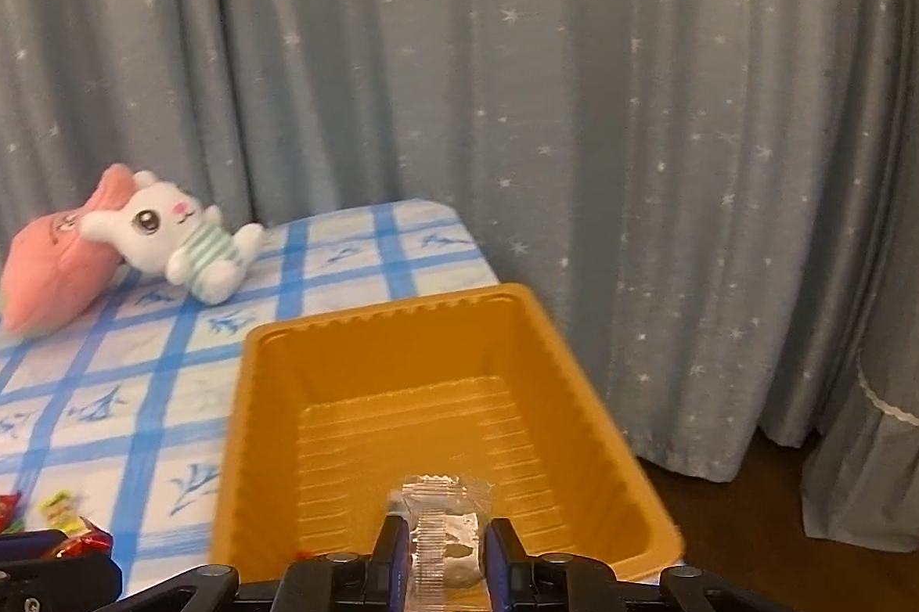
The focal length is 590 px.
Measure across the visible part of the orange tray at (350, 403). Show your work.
Actual size ~ 22.2 cm
Edge pixels: (229, 433), (619, 431)
Size in the image = sqrt((619 - 229)**2 + (433 - 431)**2) = 390 px
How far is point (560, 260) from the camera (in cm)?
93.4
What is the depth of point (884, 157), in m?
0.872
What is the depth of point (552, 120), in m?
0.794
